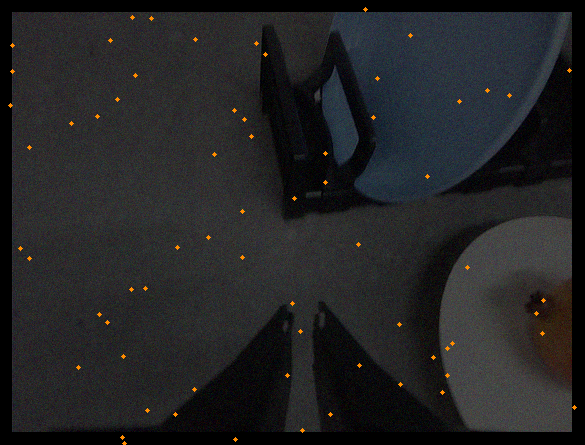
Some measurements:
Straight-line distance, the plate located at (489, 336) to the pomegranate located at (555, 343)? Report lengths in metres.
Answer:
0.043
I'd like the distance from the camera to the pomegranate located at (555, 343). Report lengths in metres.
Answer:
0.258
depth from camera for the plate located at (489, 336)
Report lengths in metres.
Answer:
0.289
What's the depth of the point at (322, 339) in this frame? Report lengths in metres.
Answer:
0.102
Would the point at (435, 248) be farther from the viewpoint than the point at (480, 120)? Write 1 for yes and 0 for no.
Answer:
1
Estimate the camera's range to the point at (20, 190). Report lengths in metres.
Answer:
0.299
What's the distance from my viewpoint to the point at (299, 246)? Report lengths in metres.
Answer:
0.305
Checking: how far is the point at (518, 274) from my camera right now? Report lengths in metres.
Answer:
0.314
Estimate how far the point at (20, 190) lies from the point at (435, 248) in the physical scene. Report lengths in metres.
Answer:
0.322
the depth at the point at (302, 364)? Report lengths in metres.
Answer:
0.265
